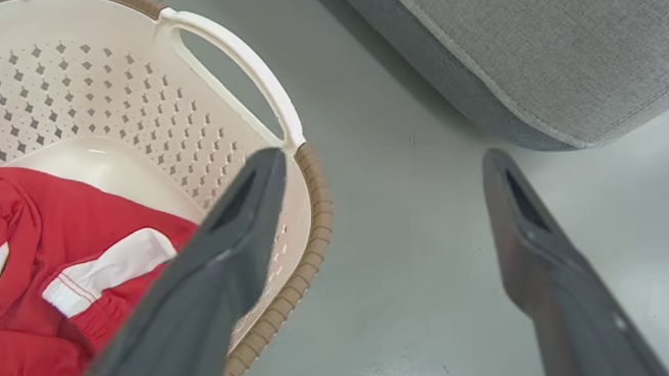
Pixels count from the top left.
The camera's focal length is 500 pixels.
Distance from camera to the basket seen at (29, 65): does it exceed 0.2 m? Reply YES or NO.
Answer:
YES.
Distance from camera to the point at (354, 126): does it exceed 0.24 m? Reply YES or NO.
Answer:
YES.
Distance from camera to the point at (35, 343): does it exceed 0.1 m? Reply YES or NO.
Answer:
YES.
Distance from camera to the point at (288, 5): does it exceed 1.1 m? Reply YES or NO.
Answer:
NO.
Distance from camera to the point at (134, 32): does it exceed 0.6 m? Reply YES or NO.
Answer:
NO.
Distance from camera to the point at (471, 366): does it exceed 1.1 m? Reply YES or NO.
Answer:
NO.
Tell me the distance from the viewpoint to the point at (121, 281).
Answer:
Depth: 0.318 m.
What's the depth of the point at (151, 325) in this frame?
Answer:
I'd estimate 0.071 m.
